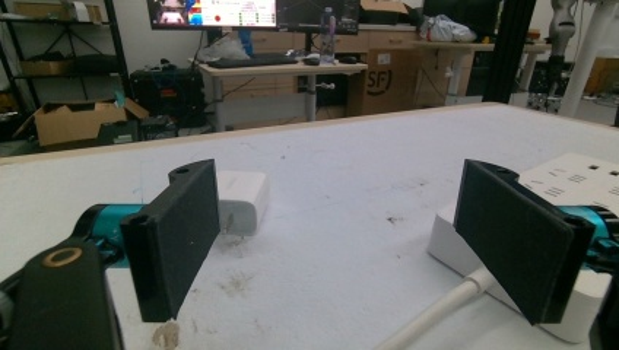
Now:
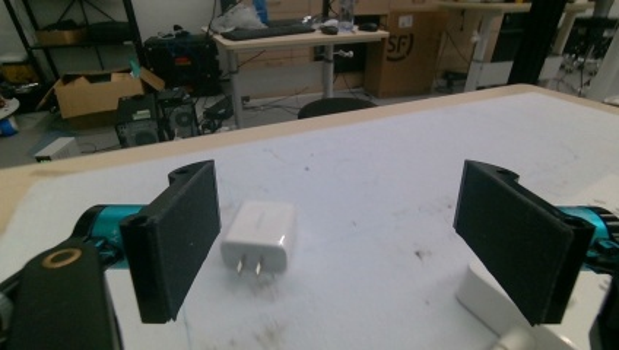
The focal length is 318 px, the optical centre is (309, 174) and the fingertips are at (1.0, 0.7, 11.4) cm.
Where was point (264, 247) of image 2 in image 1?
[233, 203]
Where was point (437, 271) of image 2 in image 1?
[408, 233]
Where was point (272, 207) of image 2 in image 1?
[244, 174]
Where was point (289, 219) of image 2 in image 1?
[261, 183]
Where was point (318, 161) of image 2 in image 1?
[295, 151]
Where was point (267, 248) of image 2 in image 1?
[237, 204]
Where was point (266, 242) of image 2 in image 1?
[236, 199]
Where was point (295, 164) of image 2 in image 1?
[272, 153]
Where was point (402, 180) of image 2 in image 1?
[377, 165]
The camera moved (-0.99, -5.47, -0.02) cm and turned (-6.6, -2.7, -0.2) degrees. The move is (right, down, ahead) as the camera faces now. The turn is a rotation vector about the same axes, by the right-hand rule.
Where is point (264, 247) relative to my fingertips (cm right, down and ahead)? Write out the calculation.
Match in image 1: (233, 203)
Lens distortion: small
Corrected for the turn = (233, 203) rotated by (6.6, 2.7, 0.2) degrees = (249, 166)
Parallax in y = 166 − 247 = -81 px
Pixels from centre = 166 − 174 = -8 px
Depth = (focal length × move down − pixels from centre × move ahead) / parallax = (318 × (-5.47) − (-8) × (-0.02)) / (-81) = (-1739.46 − 0.16) / (-81) = -1739.62 / (-81) = 21.5 cm
Right of the camera = (x − centre x) × depth / focal length = (264 − 309) × 21.5 / 318 = -3.0 cm
Down from the camera = (y − centre y) × depth / focal length = (247 − 174) × 21.5 / 318 = 4.9 cm
From the fingertips = (right, down, depth) − fingertips = (-3.0, 4.9, 21.5) − (1.0, 0.7, 11.4) = (-4.0, 4.2, 10.1) cm
Between the fingers? no
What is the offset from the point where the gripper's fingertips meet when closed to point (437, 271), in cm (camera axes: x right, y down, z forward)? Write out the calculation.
Match in image 1: (408, 233)
Lens distortion: small
Corrected for the turn = (408, 233) rotated by (6.6, 2.7, 0.2) degrees = (423, 197)
Parallax in y = 197 − 271 = -74 px
Pixels from centre = 197 − 174 = 23 px
Depth = (focal length × move down − pixels from centre × move ahead) / parallax = (318 × (-5.47) − 23 × (-0.02)) / (-74) = (-1739.46 − (-0.46)) / (-74) = -1739 / (-74) = 23.5 cm
Right of the camera = (x − centre x) × depth / focal length = (437 − 309) × 23.5 / 318 = 9.5 cm
Down from the camera = (y − centre y) × depth / focal length = (271 − 174) × 23.5 / 318 = 7.2 cm
From the fingertips = (right, down, depth) − fingertips = (9.5, 7.2, 23.5) − (1.0, 0.7, 11.4) = (8.5, 6.5, 12.1) cm
Between the fingers? no
